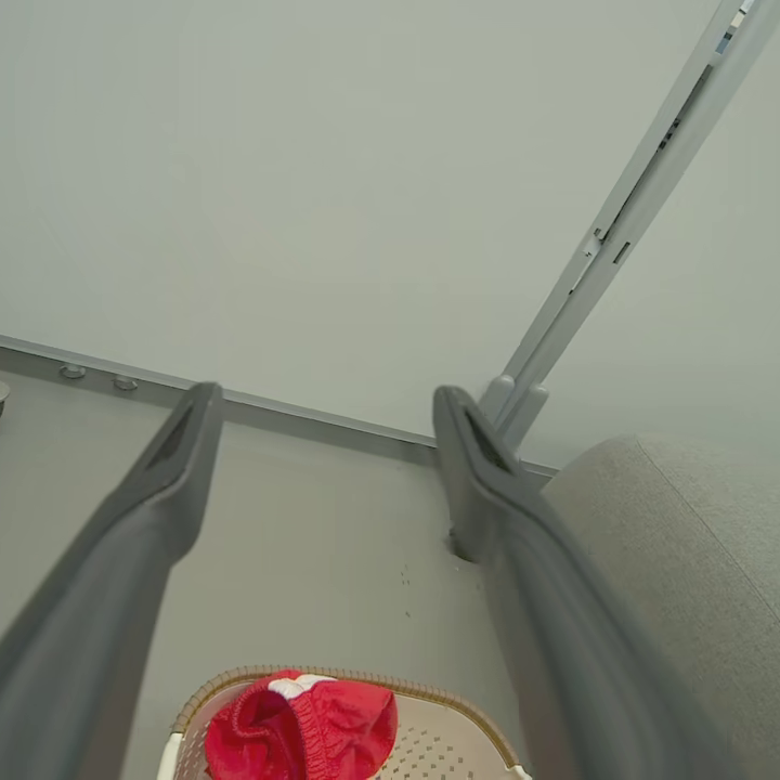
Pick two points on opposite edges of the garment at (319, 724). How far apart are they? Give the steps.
Actual span ≈ 16.2 cm
Edges: (210, 724), (397, 724)
Span in pixels = 397 - 210 = 187 px
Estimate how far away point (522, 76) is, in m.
0.637
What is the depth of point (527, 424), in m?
0.917
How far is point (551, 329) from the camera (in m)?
0.836
